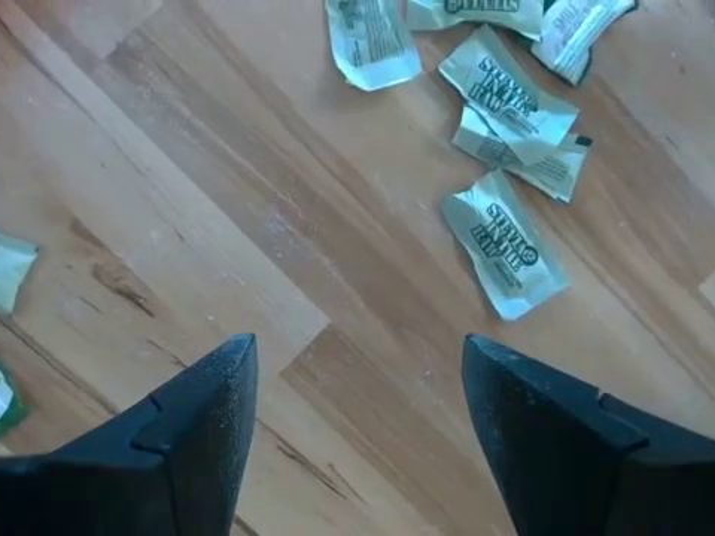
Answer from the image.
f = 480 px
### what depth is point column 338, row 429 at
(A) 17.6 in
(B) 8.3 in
(B) 8.3 in

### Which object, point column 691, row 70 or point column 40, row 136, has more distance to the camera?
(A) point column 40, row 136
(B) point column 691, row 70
(B) point column 691, row 70

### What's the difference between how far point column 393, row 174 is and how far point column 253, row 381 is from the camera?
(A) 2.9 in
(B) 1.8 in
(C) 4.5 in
(C) 4.5 in

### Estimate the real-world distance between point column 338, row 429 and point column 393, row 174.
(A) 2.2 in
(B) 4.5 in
(B) 4.5 in

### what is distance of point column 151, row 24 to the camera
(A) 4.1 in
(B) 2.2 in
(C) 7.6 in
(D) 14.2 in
(C) 7.6 in

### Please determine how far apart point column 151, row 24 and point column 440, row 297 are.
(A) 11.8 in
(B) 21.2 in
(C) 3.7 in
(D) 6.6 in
(D) 6.6 in

